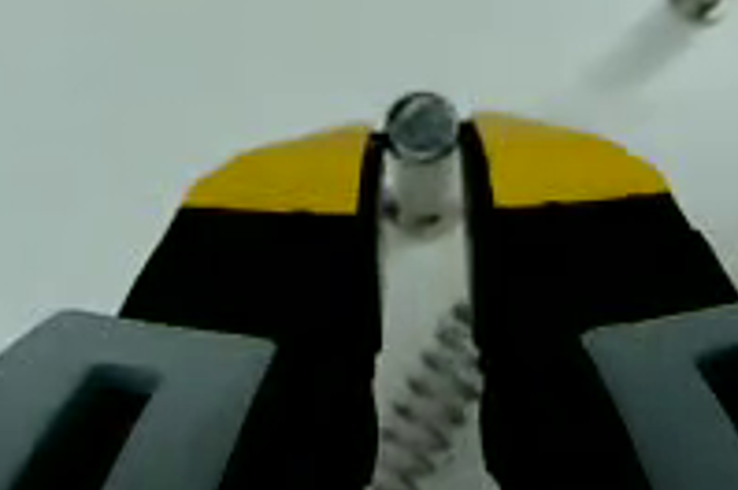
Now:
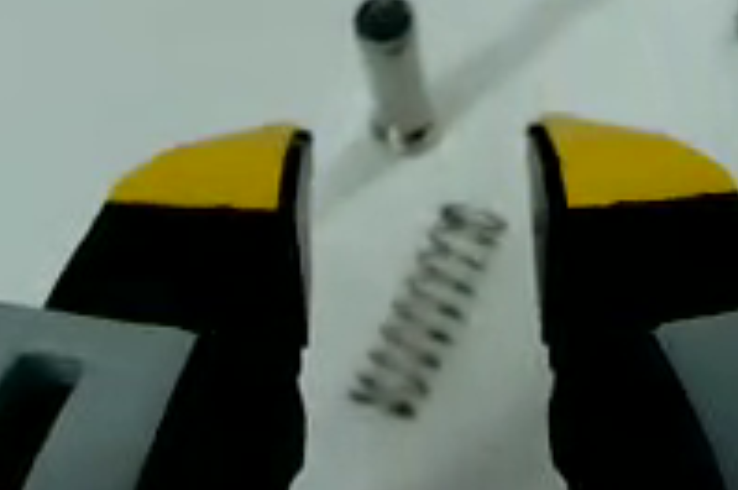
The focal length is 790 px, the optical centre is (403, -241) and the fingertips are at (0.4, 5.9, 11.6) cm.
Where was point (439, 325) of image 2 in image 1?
[455, 405]
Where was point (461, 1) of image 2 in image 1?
[498, 65]
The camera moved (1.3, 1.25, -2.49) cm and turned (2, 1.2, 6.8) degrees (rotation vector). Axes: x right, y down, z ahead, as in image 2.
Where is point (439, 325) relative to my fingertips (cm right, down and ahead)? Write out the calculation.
Same point in image 1: (455, 405)
Lens distortion: too large to triangulate
Depth ≈ 13.7 cm
Right of the camera ≈ 0.8 cm
Down from the camera ≈ 12.1 cm
From the fingertips = (right, down, depth) - fingertips = (0.8, 12.1, 13.7) - (0.4, 5.9, 11.6) = (0.4, 6.2, 2.1) cm
Between the fingers? no
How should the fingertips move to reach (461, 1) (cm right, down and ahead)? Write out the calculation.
Same point in image 1: (498, 65)
Lens distortion: too large to triangulate
Depth ≈ 20.0 cm
Right of the camera ≈ 1.5 cm
Down from the camera ≈ 6.3 cm
From the fingertips = (right, down, depth) - fingertips = (1.5, 6.3, 20.0) - (0.4, 5.9, 11.6) = (1.1, 0.4, 8.4) cm
Between the fingers? no
